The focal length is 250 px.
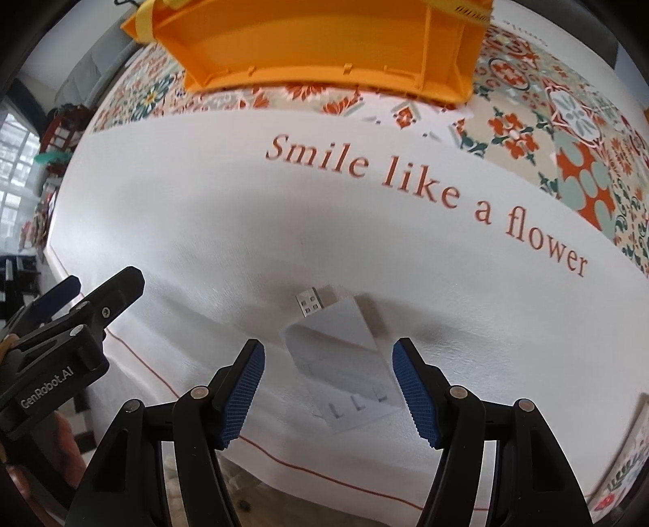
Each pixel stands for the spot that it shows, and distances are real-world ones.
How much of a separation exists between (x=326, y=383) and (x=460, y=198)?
0.151m

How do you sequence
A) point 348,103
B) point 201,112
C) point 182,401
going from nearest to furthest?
point 182,401, point 348,103, point 201,112

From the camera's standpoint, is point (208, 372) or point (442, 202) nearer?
point (442, 202)

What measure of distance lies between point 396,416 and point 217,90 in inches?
13.55

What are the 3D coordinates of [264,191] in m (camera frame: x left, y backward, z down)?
(0.047, -0.171, -0.064)

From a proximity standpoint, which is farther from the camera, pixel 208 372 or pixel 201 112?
pixel 201 112

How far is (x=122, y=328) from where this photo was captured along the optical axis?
19.4 cm

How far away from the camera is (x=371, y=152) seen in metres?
0.158

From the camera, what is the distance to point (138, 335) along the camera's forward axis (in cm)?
18.8

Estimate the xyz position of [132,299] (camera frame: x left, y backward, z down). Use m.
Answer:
(0.104, -0.103, 0.011)

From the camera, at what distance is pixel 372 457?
0.465ft

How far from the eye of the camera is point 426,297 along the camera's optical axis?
0.474 ft

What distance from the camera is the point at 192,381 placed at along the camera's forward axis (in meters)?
0.172

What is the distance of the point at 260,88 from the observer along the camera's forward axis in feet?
0.600

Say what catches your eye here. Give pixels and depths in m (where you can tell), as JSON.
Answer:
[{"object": "white USB adapter", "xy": [341, 357], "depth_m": 0.152}, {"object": "orange plastic crate", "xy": [325, 41]}]

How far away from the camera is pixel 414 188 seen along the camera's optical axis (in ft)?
0.493

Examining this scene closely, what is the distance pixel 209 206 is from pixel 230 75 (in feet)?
0.476

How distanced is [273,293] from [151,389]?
0.169m
